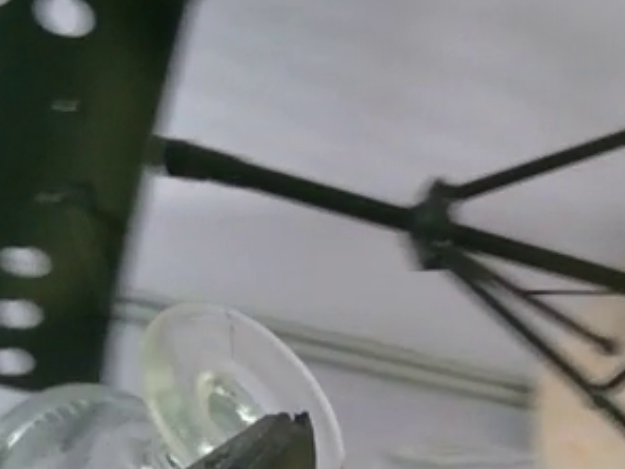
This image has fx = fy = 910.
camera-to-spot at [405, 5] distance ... 72.0 cm
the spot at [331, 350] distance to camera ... 106.6 cm
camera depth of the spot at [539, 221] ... 87.6 cm
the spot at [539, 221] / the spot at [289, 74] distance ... 27.7 cm
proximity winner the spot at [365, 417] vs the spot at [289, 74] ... the spot at [289, 74]
